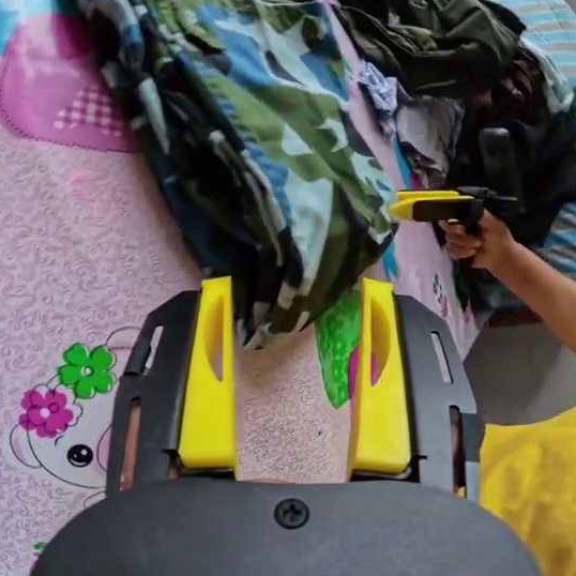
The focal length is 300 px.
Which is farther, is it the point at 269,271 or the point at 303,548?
the point at 269,271

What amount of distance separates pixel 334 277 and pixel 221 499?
0.658ft

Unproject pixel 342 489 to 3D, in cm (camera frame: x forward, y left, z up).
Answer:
(5.0, -1.1, -3.9)

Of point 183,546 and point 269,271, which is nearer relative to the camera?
point 183,546

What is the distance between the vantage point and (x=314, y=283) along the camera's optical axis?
0.209m

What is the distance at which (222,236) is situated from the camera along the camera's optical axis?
211 millimetres

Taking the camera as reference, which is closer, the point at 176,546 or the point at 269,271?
the point at 176,546

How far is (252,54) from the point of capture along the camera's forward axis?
0.238 metres

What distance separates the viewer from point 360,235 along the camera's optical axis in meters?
0.239

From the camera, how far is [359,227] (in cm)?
23.7

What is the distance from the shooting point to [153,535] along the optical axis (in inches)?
1.60

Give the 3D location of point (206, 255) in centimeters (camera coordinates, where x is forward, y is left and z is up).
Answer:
(20.9, 5.9, 2.3)

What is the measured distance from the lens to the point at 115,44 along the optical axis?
161 millimetres

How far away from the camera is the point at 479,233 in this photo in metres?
0.342

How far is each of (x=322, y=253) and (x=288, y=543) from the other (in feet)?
0.597

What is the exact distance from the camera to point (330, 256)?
219 millimetres

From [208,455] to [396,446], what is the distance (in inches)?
1.78

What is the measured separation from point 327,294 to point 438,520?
198 mm

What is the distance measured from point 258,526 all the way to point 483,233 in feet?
1.351

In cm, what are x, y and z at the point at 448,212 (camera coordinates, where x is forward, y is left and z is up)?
(30.3, -17.9, 8.4)

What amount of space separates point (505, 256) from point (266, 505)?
0.443m
